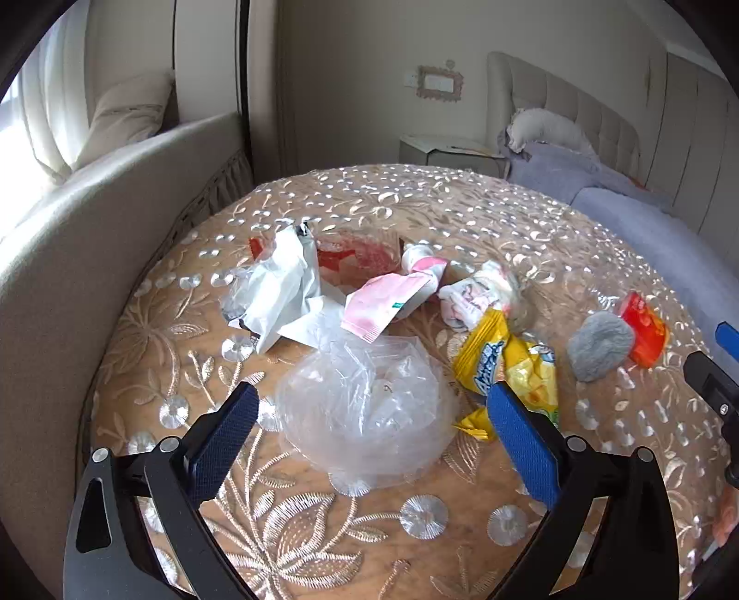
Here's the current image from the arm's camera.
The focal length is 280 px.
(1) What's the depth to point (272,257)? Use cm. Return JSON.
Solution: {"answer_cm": 17.1}
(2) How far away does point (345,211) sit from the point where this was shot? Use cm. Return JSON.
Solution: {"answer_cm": 33.2}
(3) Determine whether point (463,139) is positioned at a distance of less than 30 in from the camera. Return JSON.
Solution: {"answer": false}
